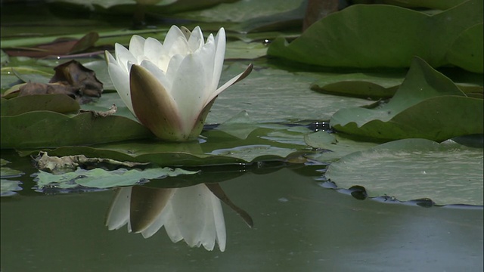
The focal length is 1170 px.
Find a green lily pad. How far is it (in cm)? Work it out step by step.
Location: (202, 149)
Edge pixels: (23, 154), (306, 145)
Size in the image = √((306 − 23)² + (154 − 145)²) = 283 px
Actual size ≈ 22.5 cm
Depth = focal length × actual size / size in the image = 1170 × 22.5 / 283 = 93.0 cm
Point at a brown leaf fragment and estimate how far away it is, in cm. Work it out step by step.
Location: (76, 163)
Edge pixels: (35, 162), (148, 163)
Size in the image = √((148 − 35)² + (163 − 162)²) = 113 px
Actual size ≈ 8.8 cm
Depth = focal length × actual size / size in the image = 1170 × 8.8 / 113 = 91.1 cm
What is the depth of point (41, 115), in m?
0.95
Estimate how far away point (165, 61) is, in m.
0.96
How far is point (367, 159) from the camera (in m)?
0.89
